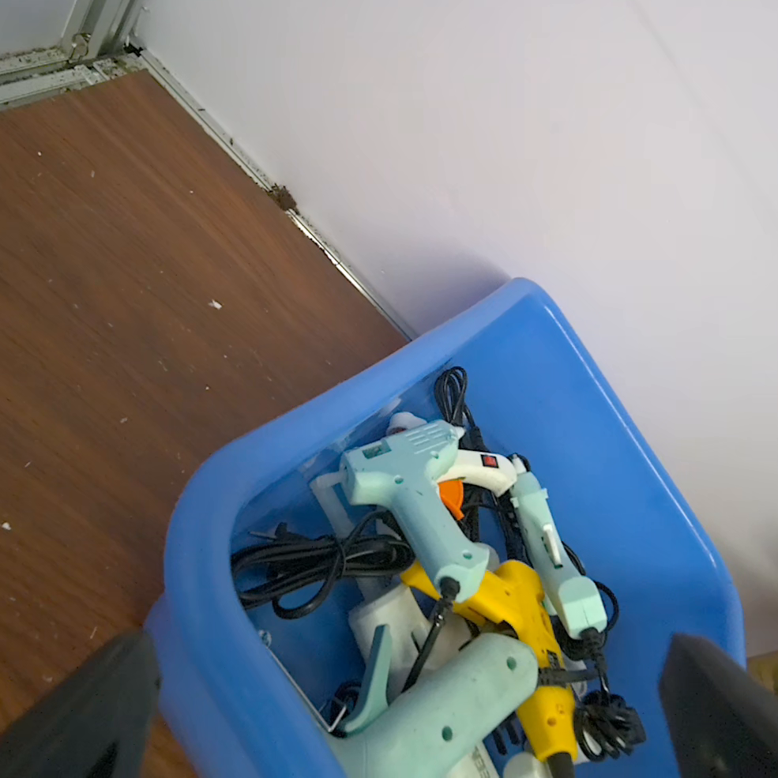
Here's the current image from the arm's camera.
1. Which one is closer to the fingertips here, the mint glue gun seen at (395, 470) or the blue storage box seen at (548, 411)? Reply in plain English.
The jaws are nearer to one of the mint glue gun seen at (395, 470) and the blue storage box seen at (548, 411), namely the mint glue gun.
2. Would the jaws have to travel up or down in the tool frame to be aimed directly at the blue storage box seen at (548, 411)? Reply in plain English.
In the gripper's own frame, the vertical direction toward the blue storage box seen at (548, 411) is down.
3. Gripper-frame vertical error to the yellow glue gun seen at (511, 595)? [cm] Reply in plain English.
In the gripper frame, the vertical correction needed to align with the yellow glue gun seen at (511, 595) is 19.2 cm down.
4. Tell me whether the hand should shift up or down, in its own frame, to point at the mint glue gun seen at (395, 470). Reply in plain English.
For pointing at the mint glue gun seen at (395, 470), the required vertical shift in the end effector's frame is down.
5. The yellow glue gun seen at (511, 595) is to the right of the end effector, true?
yes
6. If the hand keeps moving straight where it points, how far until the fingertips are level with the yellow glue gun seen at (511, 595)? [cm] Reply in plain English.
Depth-wise, along the approach, the yellow glue gun seen at (511, 595) lies in front of the fingers by 16.7 cm.
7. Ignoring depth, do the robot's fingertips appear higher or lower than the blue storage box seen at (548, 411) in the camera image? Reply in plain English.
The robot's fingertips are lower in the camera image.
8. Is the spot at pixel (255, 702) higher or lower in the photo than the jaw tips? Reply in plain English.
In the photo, the spot at pixel (255, 702) appears lower than the jaw tips.
